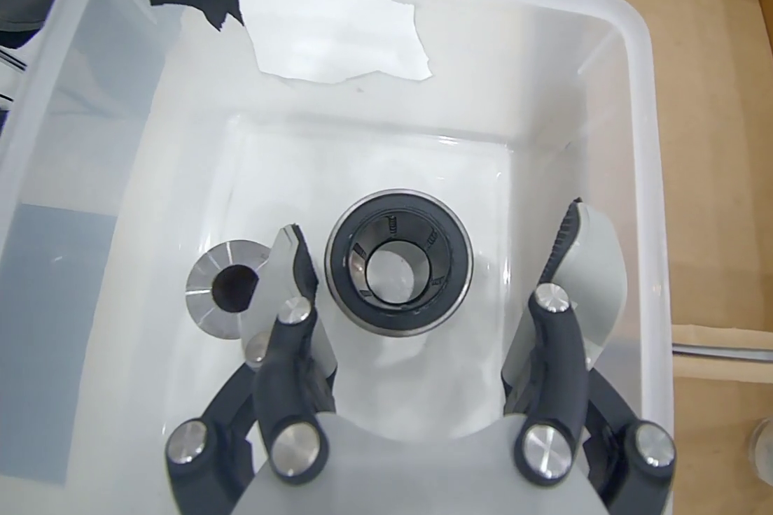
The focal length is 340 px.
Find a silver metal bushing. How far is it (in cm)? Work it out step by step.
Pixel: (228, 288)
Edge pixels: (205, 332), (237, 240)
Size in pixels = √((237 − 205)² + (332 − 240)²) = 97 px
Actual size ≈ 3.6 cm
Depth = focal length × actual size ÷ size in pixels = 340 × 3.6 ÷ 97 = 12.6 cm
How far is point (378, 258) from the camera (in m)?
0.185
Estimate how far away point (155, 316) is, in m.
0.167
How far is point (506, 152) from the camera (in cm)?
20.5
